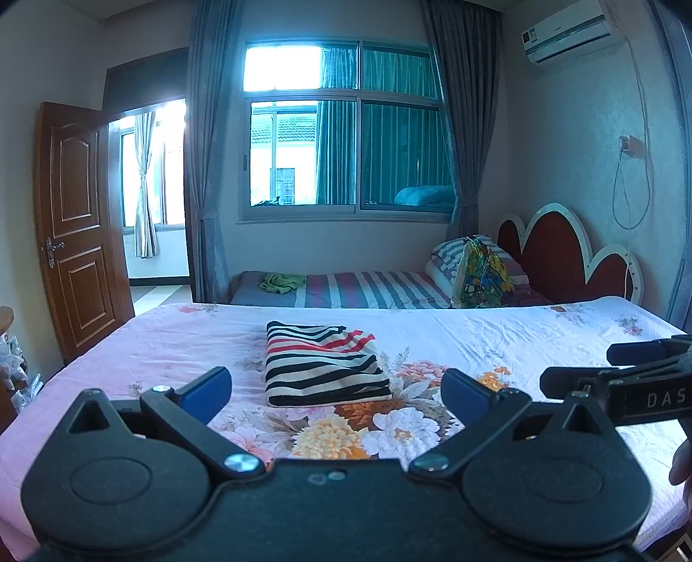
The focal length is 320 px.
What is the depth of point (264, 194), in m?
2.253
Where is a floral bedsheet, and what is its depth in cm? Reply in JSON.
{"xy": [519, 346], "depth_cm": 72.6}
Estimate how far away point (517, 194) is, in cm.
202.8
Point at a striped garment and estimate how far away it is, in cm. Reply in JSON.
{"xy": [322, 365], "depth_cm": 55.6}
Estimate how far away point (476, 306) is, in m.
1.674
